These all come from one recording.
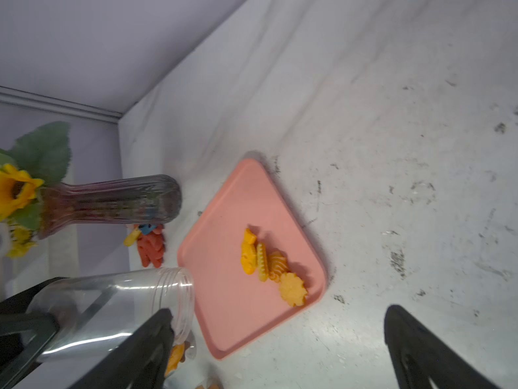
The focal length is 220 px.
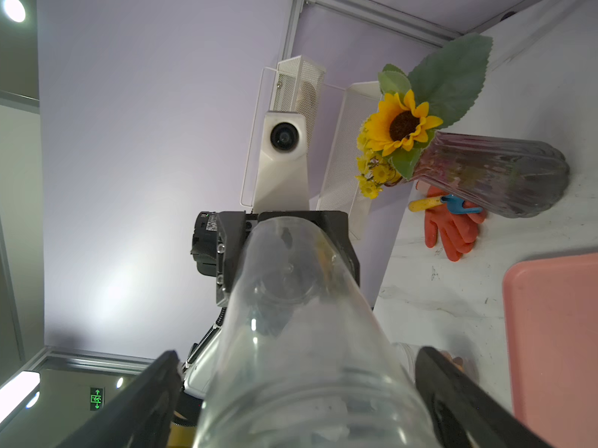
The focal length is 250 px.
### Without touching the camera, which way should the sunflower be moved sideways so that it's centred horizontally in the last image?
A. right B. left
B

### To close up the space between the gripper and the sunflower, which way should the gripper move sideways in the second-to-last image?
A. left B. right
A

